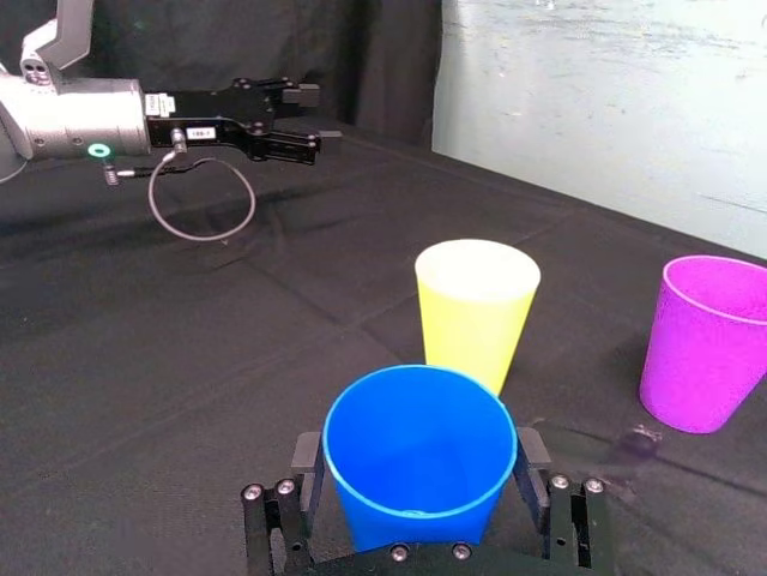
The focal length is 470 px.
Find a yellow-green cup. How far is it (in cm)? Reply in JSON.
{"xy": [477, 285], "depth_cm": 27.4}
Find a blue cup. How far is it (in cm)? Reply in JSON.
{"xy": [420, 441], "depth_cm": 20.0}
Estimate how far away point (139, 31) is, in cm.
71.0
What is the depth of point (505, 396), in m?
0.280
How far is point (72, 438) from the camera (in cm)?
25.5
